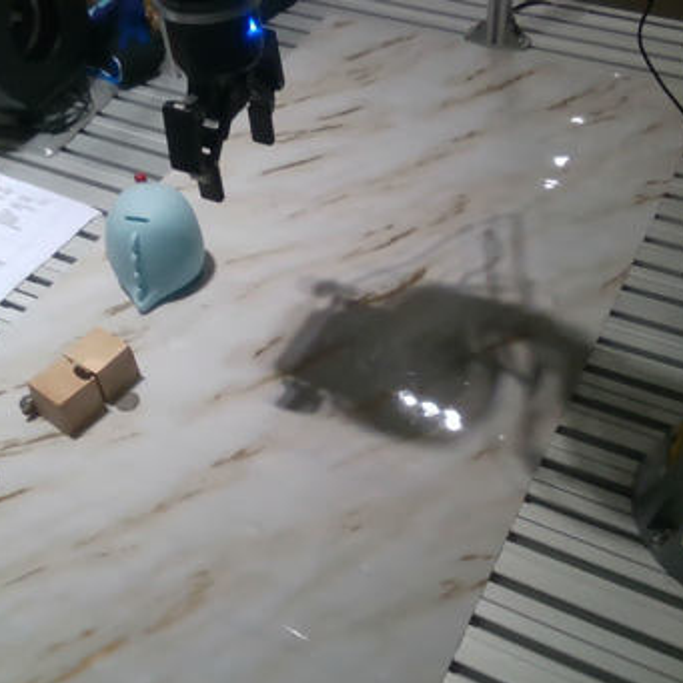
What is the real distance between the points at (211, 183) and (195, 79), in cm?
9.2
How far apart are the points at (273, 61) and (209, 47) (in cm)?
11.2
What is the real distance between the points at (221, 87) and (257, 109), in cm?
8.8
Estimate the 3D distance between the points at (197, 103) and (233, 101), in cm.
3.3
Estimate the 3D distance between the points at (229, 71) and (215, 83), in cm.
2.1
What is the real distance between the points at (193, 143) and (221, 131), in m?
0.033
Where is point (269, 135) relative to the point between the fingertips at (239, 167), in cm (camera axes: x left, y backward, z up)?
-2.6, -1.6, 3.3
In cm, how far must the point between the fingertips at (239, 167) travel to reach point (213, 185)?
5.2
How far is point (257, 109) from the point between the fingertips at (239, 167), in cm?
5.5
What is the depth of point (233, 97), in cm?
75.3
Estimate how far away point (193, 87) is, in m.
0.737
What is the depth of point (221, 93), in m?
0.750
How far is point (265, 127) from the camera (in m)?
0.845
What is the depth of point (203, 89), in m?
0.733
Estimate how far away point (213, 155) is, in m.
0.766
